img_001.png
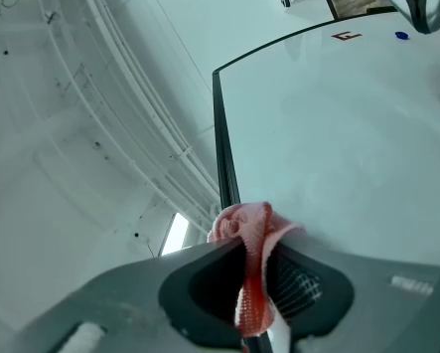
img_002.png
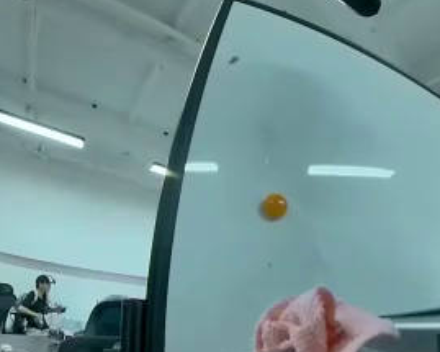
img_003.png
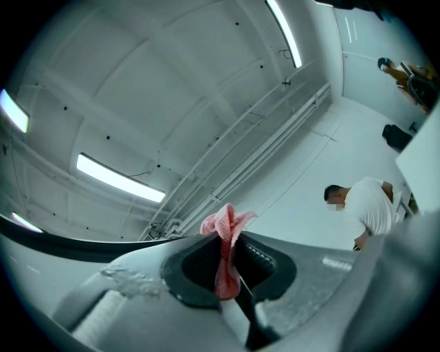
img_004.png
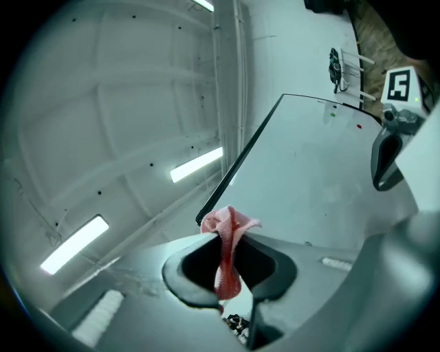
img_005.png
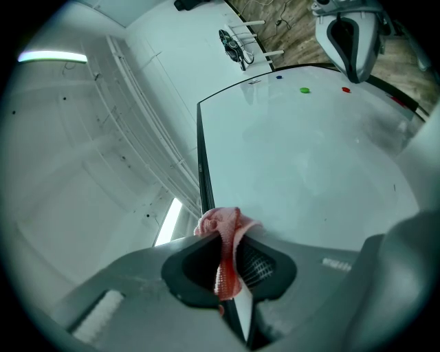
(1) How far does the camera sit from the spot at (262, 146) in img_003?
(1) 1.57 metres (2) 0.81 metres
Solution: (1)
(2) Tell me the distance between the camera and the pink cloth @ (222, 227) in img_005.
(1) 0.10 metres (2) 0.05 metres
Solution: (1)
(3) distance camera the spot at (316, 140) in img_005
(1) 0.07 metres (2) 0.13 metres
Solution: (2)
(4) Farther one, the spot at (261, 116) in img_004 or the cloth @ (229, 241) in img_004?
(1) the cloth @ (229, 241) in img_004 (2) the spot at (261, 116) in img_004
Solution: (2)
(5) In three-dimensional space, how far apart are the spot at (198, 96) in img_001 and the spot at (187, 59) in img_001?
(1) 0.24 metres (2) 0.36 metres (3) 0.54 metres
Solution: (3)
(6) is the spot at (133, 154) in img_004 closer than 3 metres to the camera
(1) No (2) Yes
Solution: (2)
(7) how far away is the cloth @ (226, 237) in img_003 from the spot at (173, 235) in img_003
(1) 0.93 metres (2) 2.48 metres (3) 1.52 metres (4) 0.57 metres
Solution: (2)
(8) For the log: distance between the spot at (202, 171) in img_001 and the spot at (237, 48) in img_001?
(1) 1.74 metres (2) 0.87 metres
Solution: (1)
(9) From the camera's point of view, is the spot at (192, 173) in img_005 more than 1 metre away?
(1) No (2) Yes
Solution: (2)
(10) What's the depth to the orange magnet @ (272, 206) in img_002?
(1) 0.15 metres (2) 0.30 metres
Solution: (2)
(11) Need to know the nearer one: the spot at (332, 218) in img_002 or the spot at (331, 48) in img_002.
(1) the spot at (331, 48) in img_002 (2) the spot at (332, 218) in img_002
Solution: (2)
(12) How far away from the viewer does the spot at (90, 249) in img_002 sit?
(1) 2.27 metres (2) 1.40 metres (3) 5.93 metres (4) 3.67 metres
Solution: (4)
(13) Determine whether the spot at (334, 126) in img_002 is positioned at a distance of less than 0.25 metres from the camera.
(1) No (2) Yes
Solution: (1)
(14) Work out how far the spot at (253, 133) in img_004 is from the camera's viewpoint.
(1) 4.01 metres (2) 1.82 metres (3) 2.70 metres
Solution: (3)
